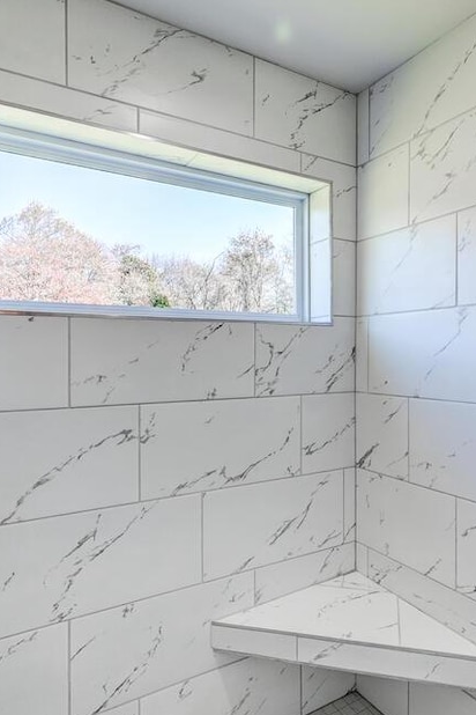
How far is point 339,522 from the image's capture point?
1783 millimetres

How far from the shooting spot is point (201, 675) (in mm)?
1500

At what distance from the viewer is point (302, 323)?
173 centimetres

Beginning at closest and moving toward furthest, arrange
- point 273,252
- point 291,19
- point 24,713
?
point 24,713 → point 291,19 → point 273,252

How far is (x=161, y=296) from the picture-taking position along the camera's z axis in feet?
5.40

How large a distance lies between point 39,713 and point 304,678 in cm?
90

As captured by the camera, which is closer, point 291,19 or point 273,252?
point 291,19

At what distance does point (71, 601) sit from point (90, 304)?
2.81 feet

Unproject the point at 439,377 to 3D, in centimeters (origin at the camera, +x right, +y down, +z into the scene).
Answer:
(65, 7, 147)

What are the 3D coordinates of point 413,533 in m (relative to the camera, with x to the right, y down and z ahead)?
(0.61, 0.61, 1.56)

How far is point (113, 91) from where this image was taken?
146 cm

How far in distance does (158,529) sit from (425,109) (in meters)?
1.59

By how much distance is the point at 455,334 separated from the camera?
4.67 ft

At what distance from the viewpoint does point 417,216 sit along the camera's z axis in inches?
62.4

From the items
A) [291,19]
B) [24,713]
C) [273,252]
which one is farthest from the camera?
[273,252]

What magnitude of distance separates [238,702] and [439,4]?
2264 mm

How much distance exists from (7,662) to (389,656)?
1066 mm

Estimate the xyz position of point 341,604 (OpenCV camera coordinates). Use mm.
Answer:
(369, 876, 1609)

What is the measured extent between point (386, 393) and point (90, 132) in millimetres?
1248

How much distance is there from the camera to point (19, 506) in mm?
1292

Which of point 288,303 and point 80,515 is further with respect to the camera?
point 288,303

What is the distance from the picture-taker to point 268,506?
163 centimetres
